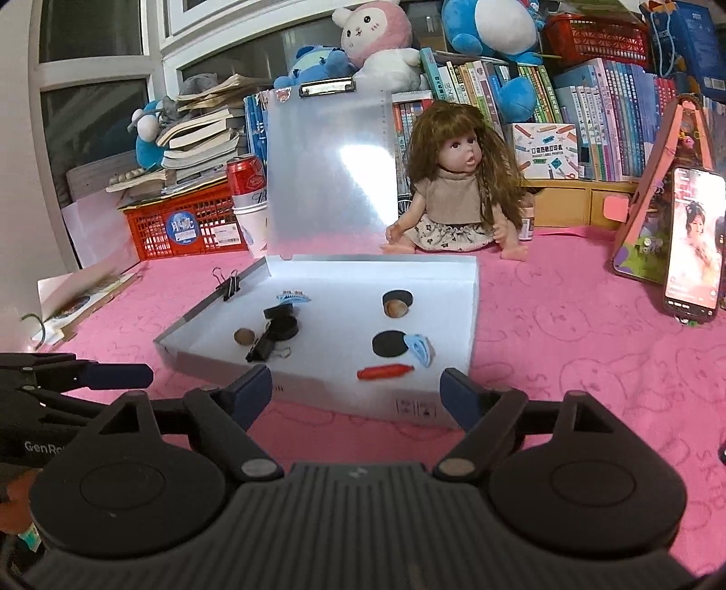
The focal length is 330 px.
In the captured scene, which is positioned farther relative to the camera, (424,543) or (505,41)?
(505,41)

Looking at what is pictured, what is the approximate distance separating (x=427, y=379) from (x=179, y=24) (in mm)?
1047

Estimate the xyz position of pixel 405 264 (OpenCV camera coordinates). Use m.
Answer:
(0.057, -0.030, 0.412)

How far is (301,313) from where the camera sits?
0.38 m

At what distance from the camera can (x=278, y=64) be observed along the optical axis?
710 millimetres

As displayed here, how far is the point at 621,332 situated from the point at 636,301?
7.8 centimetres

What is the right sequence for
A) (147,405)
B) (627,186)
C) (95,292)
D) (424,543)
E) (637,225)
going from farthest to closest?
(95,292)
(627,186)
(637,225)
(147,405)
(424,543)

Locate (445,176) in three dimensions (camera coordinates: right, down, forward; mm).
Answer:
(126, -163, 462)

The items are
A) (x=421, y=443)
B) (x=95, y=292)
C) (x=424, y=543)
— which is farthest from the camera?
(x=95, y=292)

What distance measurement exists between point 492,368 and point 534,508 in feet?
0.77

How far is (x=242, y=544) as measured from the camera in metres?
0.04

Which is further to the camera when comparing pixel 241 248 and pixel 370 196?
pixel 241 248

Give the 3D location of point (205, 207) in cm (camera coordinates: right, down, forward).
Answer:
(-31.5, -16.8, 63.4)

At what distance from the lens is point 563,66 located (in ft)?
1.50

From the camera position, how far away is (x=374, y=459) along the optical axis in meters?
0.20

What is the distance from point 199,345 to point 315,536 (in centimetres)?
34.8

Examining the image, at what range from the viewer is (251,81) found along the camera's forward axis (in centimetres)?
52.5

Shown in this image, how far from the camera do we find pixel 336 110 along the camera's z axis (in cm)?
52.5

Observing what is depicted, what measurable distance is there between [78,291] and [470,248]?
28.19 inches

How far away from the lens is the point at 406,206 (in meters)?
0.54

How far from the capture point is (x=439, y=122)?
0.41m

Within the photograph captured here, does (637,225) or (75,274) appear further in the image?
(75,274)

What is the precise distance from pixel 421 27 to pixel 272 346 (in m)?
0.70
